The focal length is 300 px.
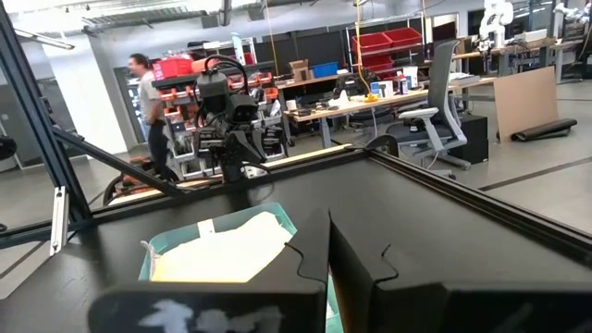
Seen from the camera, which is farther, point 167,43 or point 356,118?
point 167,43

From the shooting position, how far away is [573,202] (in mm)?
1887

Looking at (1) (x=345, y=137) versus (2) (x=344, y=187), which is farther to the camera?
(1) (x=345, y=137)

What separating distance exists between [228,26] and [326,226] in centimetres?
480.6

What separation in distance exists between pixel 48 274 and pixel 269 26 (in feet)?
13.929

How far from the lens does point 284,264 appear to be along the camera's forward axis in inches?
2.51

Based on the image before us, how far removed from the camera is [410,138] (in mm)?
1997

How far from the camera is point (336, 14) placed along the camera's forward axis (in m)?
4.190

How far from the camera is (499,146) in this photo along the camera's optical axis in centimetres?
304.3

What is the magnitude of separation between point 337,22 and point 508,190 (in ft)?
10.388

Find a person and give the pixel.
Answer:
(149, 103)

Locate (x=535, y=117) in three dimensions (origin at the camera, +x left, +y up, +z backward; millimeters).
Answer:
(-2458, 514, -3055)

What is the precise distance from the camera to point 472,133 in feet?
8.646

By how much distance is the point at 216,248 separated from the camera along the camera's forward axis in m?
0.372

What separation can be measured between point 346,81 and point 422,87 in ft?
1.966

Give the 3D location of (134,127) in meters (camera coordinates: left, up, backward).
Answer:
(2.464, 0.617, -4.522)

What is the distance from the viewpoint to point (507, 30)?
3244 mm

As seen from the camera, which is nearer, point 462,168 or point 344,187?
point 344,187
